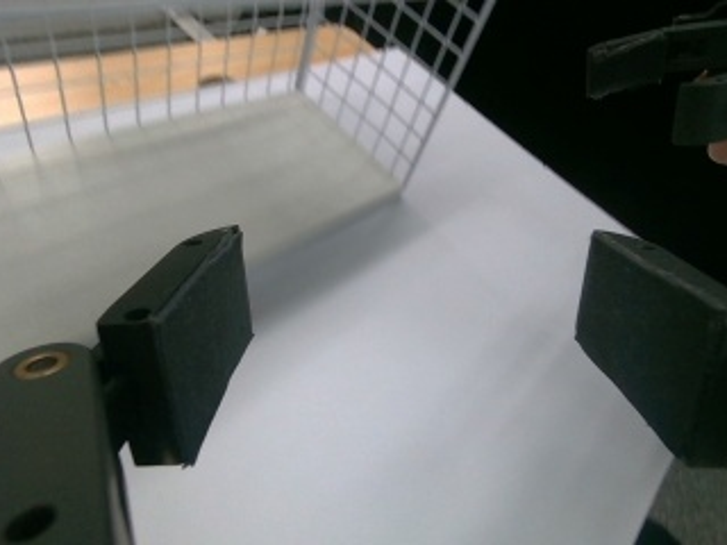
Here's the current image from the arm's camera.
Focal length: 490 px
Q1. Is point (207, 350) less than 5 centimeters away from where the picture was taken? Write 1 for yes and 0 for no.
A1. 0

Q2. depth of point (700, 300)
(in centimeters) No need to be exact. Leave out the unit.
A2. 8

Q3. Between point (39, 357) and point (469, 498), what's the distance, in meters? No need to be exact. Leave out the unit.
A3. 0.28

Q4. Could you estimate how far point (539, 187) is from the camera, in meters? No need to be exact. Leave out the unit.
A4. 0.54

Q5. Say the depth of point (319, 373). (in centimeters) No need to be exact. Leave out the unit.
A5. 32

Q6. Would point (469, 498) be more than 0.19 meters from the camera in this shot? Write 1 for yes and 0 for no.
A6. 1

